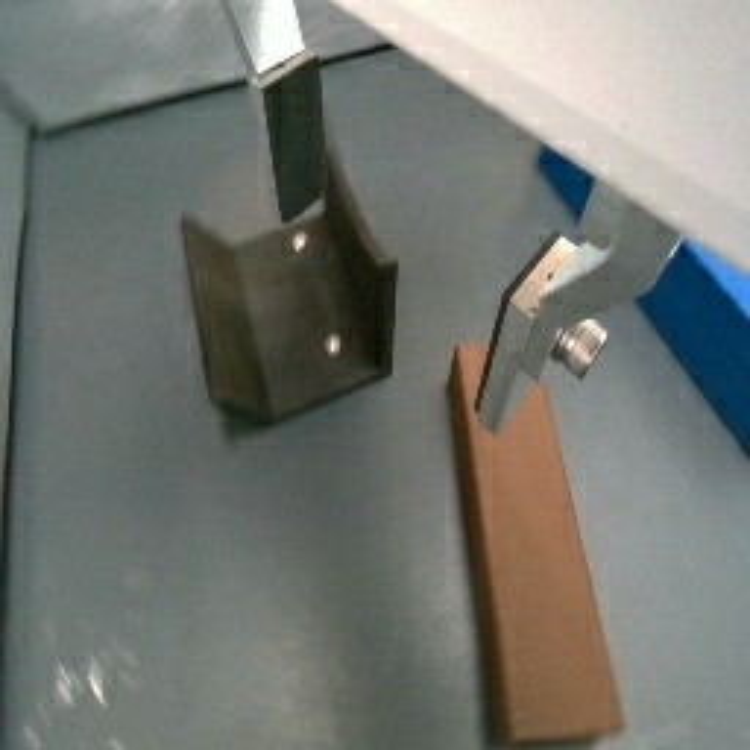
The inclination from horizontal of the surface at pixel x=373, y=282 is 89 deg.
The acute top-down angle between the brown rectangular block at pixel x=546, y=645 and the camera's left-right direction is 87 deg.
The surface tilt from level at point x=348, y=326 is 0 deg.
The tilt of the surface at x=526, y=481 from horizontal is 0 deg.
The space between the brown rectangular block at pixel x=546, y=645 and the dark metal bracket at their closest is 34 mm.
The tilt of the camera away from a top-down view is 35 deg.
